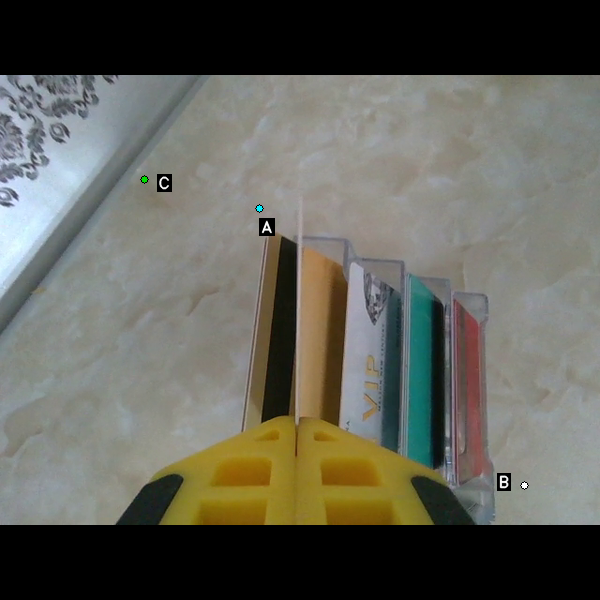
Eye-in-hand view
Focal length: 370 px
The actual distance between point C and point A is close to 4.0 inches.
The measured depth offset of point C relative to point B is 3.8 inches.
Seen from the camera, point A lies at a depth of 10.7 inches.
